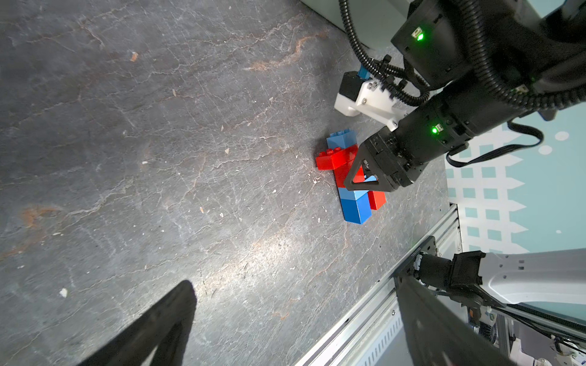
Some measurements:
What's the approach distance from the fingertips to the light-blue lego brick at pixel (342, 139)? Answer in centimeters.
22.6
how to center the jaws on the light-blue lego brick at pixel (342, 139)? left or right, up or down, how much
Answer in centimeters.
right 7.0 / up 0.1
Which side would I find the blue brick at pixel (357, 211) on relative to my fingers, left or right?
right
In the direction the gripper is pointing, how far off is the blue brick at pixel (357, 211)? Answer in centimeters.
20.2
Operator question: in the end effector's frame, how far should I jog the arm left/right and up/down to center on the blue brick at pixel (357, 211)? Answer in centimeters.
right 9.8 / down 10.1
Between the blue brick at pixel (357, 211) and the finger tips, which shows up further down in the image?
the finger tips
